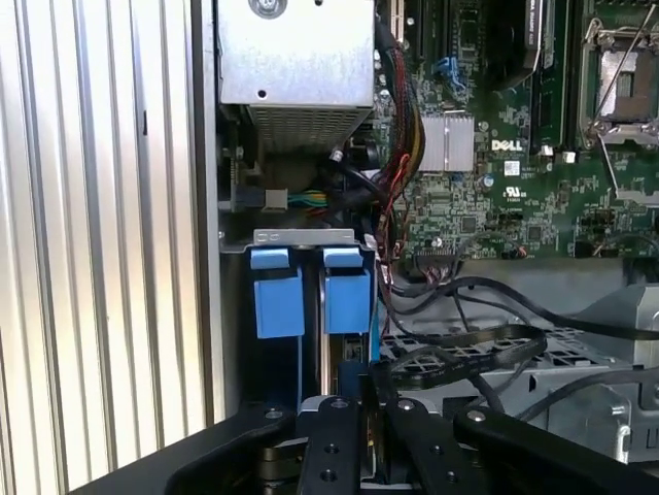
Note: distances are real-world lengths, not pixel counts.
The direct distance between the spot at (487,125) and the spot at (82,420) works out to 39.8 centimetres.
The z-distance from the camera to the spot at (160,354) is 32.7 centimetres.
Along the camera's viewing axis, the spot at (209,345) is 17.0 centimetres out.
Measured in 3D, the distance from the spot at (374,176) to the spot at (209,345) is 15.3 centimetres.
